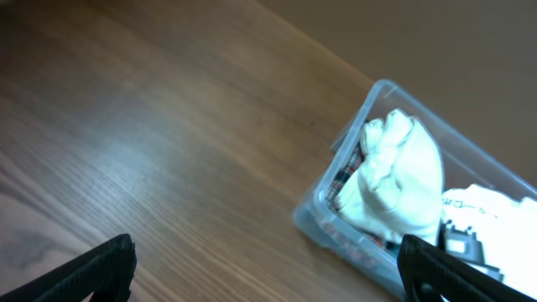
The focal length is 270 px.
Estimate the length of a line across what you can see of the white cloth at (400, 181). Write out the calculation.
Physical size ≈ 18.8 cm
Opposite edges: (380, 236), (422, 125)
Apparent size = sqrt((422 - 380)^2 + (236 - 125)^2) = 119 px
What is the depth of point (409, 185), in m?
0.376
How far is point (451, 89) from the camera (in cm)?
57.6
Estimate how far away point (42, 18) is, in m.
0.469
